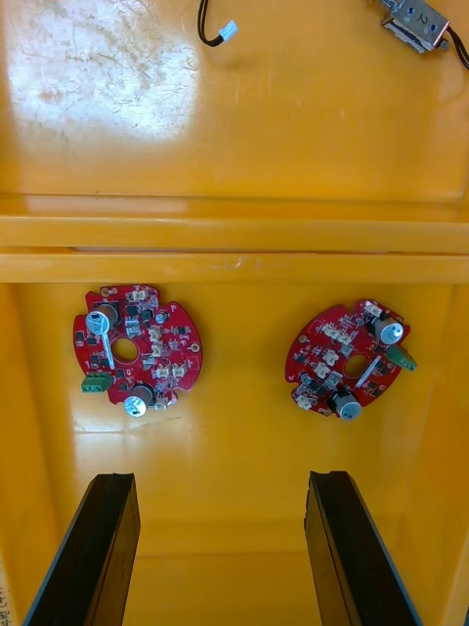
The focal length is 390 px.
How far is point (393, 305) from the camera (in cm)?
26.8
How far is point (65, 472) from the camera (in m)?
0.307
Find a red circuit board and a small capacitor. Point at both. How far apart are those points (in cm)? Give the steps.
Red circuit board: at (344, 334), depth ~ 25.7 cm
Small capacitor: at (344, 403), depth ~ 26.7 cm
Gap across the image ~ 4.9 cm
Depth gap = 26.7 - 25.7 = 1.0 cm
Distance = sqrt(gap across the image**2 + depth gap**2) = sqrt(4.9**2 + 1.0**2) = 5.0 cm
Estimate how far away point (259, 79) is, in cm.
22.0
